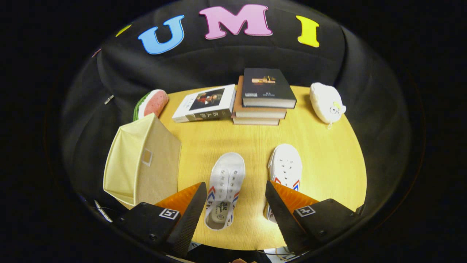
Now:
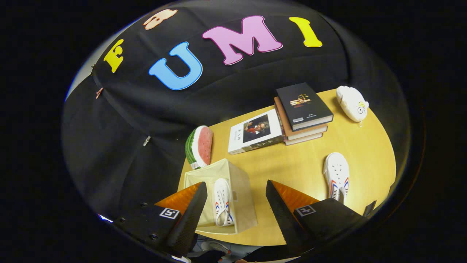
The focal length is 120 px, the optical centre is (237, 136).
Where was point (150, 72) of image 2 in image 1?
[139, 37]
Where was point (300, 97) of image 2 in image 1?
[265, 78]
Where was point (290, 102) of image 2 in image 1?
[252, 79]
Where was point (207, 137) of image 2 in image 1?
[159, 101]
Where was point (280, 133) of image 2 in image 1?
[228, 107]
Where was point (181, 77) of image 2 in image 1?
[161, 44]
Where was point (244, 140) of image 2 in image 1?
[191, 108]
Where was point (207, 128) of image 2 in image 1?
[163, 93]
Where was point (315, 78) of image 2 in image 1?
[294, 72]
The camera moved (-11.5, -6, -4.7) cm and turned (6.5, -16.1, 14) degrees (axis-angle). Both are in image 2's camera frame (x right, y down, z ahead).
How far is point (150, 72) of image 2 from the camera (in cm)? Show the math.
Match in image 1: (139, 37)
Lens distortion: too large to triangulate
Depth by eye ≈ 54.6 cm
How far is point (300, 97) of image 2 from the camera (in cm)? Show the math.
Match in image 1: (265, 78)
Lens distortion: too large to triangulate
Depth by eye ≈ 48.0 cm
